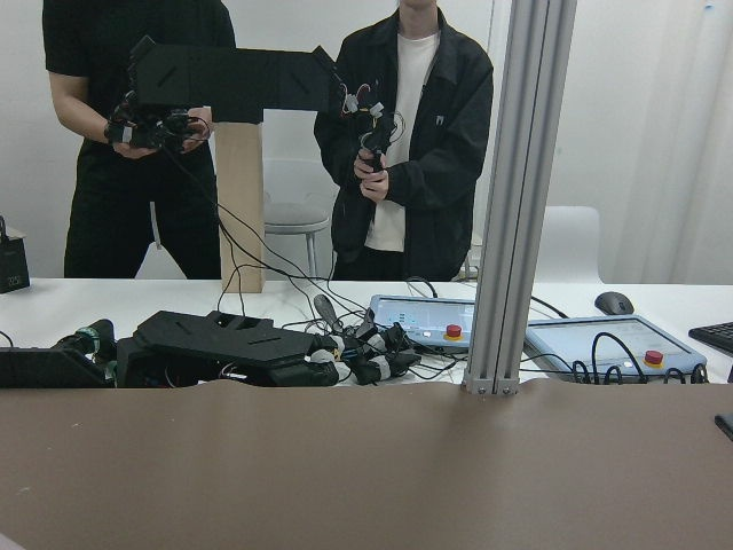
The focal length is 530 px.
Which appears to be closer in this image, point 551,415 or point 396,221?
point 551,415

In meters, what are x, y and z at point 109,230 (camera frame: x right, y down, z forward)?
(-0.809, -0.148, 1.670)

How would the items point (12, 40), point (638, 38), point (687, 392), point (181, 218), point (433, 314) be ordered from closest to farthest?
point (687, 392) < point (433, 314) < point (181, 218) < point (12, 40) < point (638, 38)

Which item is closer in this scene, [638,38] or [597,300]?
[597,300]

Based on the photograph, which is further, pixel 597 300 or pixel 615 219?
pixel 615 219

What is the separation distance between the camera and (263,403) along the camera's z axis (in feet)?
2.153

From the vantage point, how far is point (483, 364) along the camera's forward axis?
68.0cm

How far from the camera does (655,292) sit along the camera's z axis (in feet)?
4.583

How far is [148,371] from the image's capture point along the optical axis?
723mm

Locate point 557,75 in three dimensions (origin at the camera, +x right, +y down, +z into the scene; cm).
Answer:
(20.2, -21.6, 56.6)

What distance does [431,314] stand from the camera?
3.724 feet

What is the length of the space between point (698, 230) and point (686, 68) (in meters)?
0.733

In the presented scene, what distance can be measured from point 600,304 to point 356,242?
67.6cm

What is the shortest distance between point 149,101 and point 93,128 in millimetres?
411

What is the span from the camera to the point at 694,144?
241.0 cm

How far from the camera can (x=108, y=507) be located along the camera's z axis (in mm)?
487

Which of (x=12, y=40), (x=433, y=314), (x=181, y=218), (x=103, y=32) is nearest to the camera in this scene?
(x=433, y=314)

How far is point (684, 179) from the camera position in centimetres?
246.5

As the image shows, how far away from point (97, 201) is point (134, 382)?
112.0cm

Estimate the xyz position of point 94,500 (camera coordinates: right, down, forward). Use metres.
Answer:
(-0.253, 0.207, 0.494)

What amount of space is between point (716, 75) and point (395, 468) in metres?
2.532

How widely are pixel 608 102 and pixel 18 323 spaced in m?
2.561

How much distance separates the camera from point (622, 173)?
2.683 m
